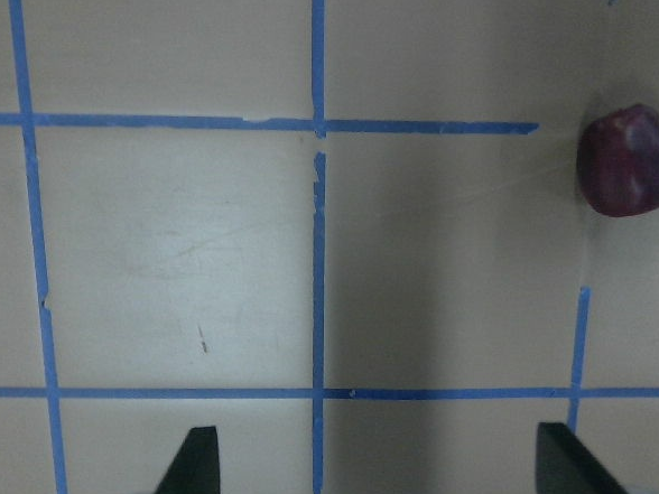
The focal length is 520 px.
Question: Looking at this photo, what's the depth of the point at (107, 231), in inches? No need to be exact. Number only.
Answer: 17

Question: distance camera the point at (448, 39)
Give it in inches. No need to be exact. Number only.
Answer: 16

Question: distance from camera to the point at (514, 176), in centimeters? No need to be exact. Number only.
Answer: 44

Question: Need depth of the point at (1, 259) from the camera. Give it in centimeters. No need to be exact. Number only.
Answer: 45

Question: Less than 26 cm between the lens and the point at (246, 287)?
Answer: No

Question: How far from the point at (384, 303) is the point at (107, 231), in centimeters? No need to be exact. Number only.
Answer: 25

